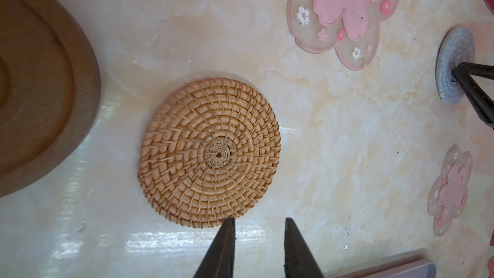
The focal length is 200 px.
- Distance from camera: which is greater, the rattan coaster near (211, 143) or the pink flower coaster near (447, 197)?
= pink flower coaster
- width of the rattan coaster near (211, 143)? (Unit: meters) Number only.
= 0.11
- How far does the brown coaster near (34, 70) lie from the point of view of this shot? (Unit: meters) Number only.
= 0.10
